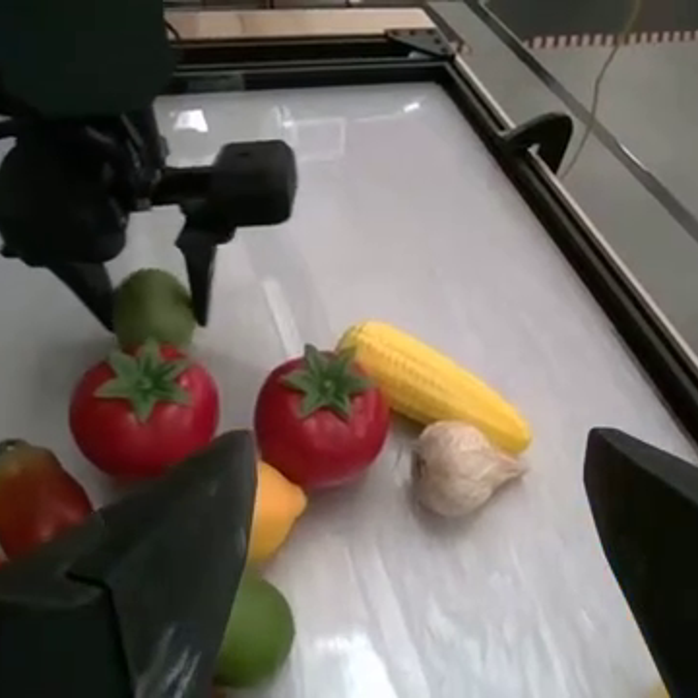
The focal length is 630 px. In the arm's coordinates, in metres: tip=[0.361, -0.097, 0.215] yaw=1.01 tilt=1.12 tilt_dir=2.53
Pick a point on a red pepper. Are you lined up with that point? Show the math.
Red pepper: at (28, 493)
Where the gripper would land, going straight down: below the image
Offset right in the image ≈ -0.147 m
Offset up in the image ≈ 0.089 m
Image right, in the arm's axes = (cos(yaw), sin(yaw)) = (cos(1.01), sin(1.01)) = (0.532, 0.847)
Image up, in the arm's axes = (-sin(yaw), cos(yaw)) = (-0.847, 0.532)
Move = offset right * image right + offset up * image up = -0.147 * (0.532, 0.847) + 0.089 * (-0.847, 0.532) = (-0.154, -0.077) m
Target = tip + move = (0.361, -0.097) + (-0.154, -0.077) = (0.207, -0.174) m
Distance to move = sqrt((-0.154)^2 + (-0.077)^2) = 0.172 m
Lined up (within 0.02 m)? 0.172 >= 0.02, so no
